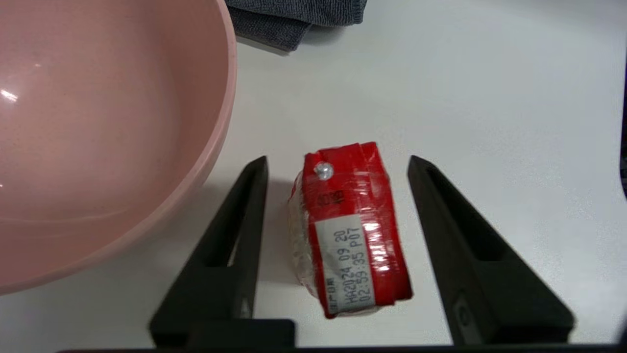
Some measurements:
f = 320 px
Point [477, 233] has a depth from the camera of 9.3cm.
Point [477, 233] and point [228, 65] sit about 10.1cm from each other.
Point [558, 197] has a depth from the camera of 19.5cm.
Point [389, 79] and point [597, 286] are 17.5cm apart.
The estimated depth of point [389, 79] from the camera is 20.3cm.
In this image, the depth of point [228, 65] is roughly 11.4cm.
Looking through the camera, point [467, 137] is about 19.9cm away.
